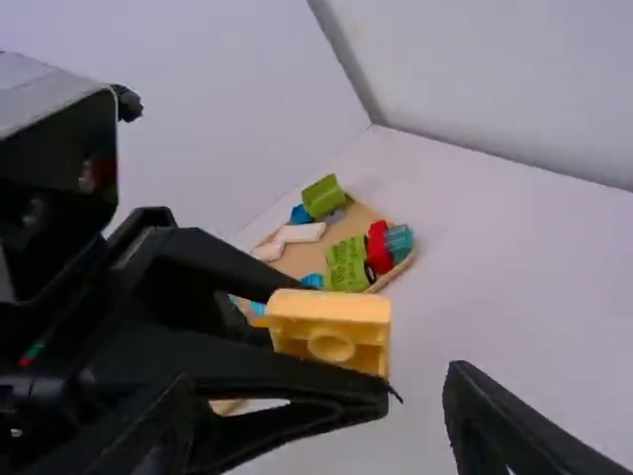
what's the gap in depth from the surface at (252,419) to the surface at (378,243)
[A] 33.8cm [B] 20.9cm
A
How far into the scene is the surface at (556,79), counting from the camera?
[A] 39.6cm [B] 20.4cm
A
Estimate the camera's range to the surface at (469,445).
[A] 8.2cm [B] 12.8cm [C] 20.2cm
A
Does the surface at (485,330) lie farther from the camera than the surface at (31,169)?
[A] No [B] Yes
B
Can you measure the surface at (469,445) to the surface at (252,419)?
[A] 1.8cm [B] 2.9cm [C] 4.6cm [D] 7.3cm
D
So how far away from us is the surface at (293,384) in this picture?
[A] 10.6cm [B] 46.9cm [C] 22.3cm
A
I'd like to know the distance between the surface at (485,330) and the surface at (378,243).
[A] 23.2cm [B] 16.0cm [C] 11.0cm
B
